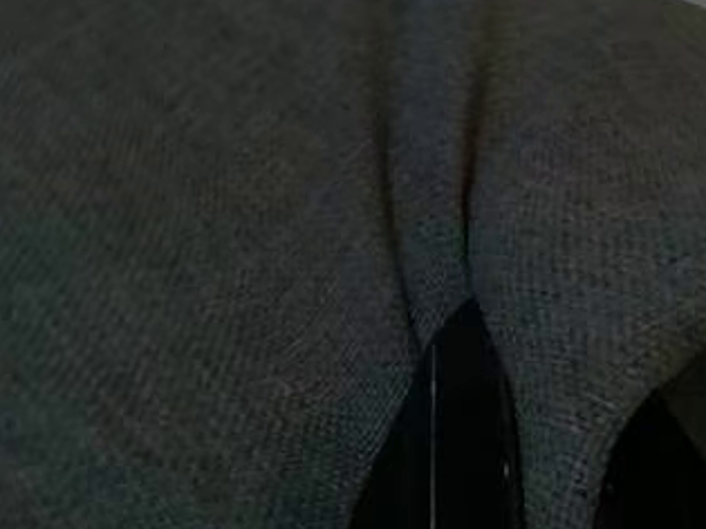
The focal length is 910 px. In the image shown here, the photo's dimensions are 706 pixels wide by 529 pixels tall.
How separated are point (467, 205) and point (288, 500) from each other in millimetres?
40

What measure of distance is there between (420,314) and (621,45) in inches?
2.15

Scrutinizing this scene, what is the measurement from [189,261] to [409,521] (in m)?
0.05

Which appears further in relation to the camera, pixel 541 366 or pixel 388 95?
pixel 388 95

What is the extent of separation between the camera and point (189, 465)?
96 mm

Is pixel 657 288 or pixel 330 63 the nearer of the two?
pixel 657 288

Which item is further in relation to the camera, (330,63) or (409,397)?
(330,63)

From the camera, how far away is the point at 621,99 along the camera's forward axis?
0.12 meters

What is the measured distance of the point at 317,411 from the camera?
0.10 metres

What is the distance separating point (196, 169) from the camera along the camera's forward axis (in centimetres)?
11.8

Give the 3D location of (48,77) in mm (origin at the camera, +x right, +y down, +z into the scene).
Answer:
(-40, -25, 124)

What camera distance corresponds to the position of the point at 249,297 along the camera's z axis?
0.11 m

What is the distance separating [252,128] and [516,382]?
5.6 centimetres

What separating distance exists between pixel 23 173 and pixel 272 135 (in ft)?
0.10

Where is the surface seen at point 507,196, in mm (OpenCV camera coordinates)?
(18, -8, 102)

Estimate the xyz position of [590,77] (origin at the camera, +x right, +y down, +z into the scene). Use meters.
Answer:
(0.033, -0.026, 0.121)

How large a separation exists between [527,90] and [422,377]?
50 mm

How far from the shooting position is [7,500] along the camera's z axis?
0.310 ft

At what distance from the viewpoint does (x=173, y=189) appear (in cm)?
11.6

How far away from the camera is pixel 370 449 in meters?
0.10

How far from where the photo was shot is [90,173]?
0.380ft
